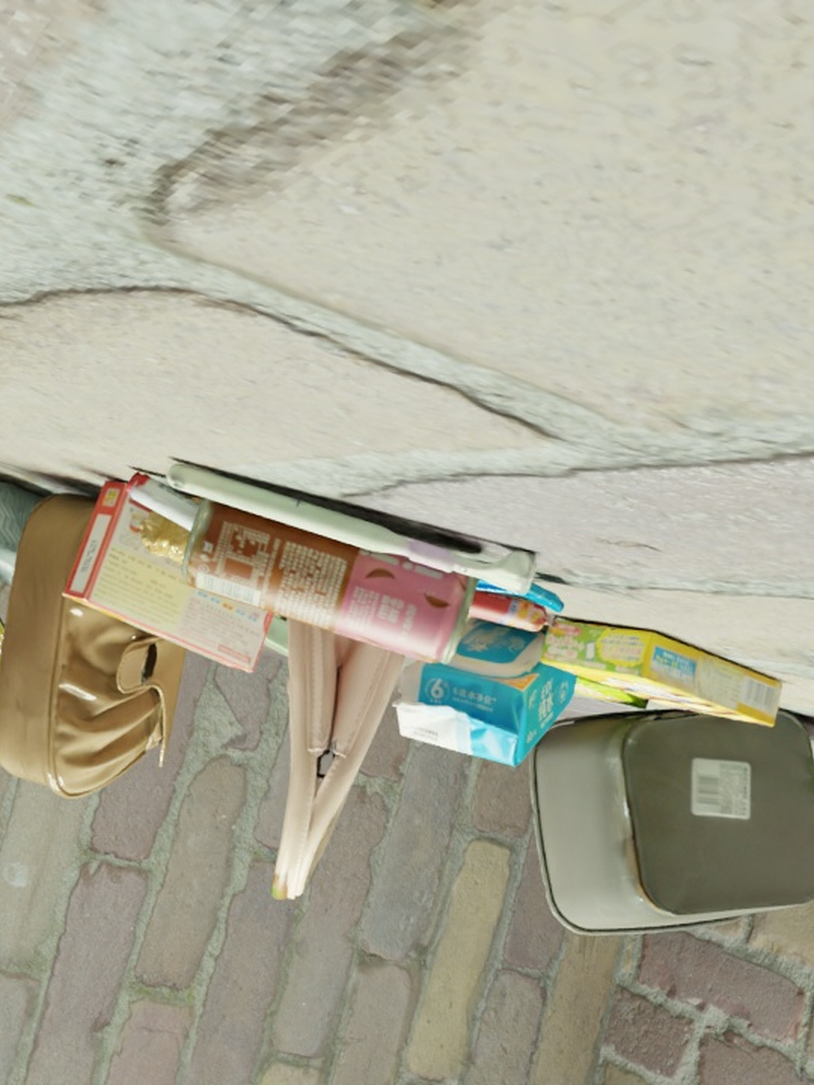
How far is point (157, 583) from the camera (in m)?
0.873
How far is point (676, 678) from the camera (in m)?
0.882
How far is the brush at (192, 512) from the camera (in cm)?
79.1
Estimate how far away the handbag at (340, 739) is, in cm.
99.6
